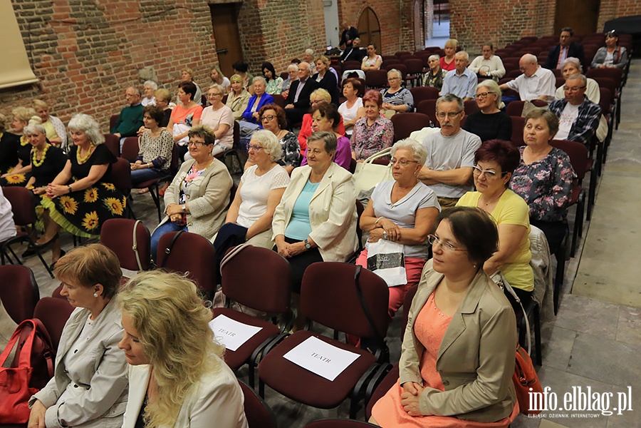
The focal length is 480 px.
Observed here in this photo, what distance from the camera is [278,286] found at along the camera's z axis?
2.70m

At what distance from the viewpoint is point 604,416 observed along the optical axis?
2355mm

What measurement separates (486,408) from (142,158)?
187 inches

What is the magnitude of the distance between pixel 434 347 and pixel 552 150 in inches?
78.8

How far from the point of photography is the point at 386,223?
296 cm

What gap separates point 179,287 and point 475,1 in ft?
52.7

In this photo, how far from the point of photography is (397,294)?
275cm

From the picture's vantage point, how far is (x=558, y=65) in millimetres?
8164

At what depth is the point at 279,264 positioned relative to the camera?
2703mm

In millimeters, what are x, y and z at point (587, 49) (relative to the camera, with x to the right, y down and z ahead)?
(5440, -3348, 9742)

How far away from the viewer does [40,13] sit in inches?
268

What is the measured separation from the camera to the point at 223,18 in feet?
34.3

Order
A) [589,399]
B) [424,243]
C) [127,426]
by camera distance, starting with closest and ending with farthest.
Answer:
1. [127,426]
2. [589,399]
3. [424,243]

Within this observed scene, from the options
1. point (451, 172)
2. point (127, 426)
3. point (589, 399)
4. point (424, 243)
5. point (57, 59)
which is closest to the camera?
point (127, 426)

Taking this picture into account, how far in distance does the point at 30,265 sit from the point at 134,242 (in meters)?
2.09

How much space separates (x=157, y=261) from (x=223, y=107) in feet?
9.89

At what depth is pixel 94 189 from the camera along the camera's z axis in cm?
459

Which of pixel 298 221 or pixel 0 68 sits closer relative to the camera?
pixel 298 221

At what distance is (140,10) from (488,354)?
8.60 meters

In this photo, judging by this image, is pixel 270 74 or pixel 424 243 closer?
pixel 424 243

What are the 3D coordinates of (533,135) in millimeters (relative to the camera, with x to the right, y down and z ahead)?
(1435, -531, 3225)

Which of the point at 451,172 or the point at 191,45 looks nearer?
the point at 451,172

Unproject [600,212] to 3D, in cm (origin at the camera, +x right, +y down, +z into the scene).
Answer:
(258, -2, 441)
